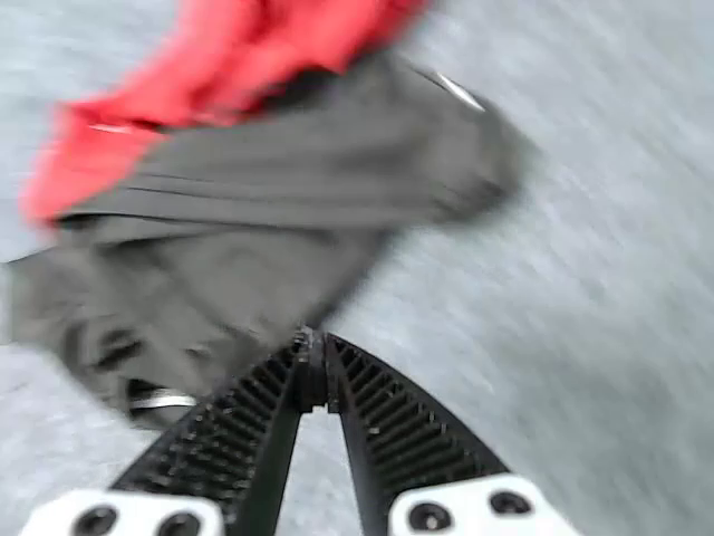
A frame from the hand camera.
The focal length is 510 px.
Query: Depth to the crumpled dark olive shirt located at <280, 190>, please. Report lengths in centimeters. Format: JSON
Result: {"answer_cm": 22.5}
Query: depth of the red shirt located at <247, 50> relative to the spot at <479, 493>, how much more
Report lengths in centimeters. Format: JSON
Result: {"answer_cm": 17.6}
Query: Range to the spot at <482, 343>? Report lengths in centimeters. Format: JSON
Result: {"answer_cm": 23.1}
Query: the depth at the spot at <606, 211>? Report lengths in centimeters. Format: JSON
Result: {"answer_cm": 23.5}
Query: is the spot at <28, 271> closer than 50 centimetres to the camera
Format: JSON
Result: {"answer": true}
